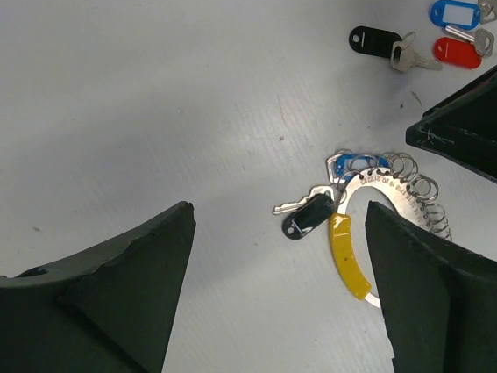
<question>If the picture were mirrored vertically, on which side of the red tag at <452, 52> would the black tag at <371, 41> show up, right or left?</question>
<answer>Left</answer>
<question>Drawing a vertical line through the black tag at <371, 41>, how many of the red tag at <452, 52> and the black tag at <371, 41> lie strictly to its left in the picture: one or none?</question>
<answer>None</answer>
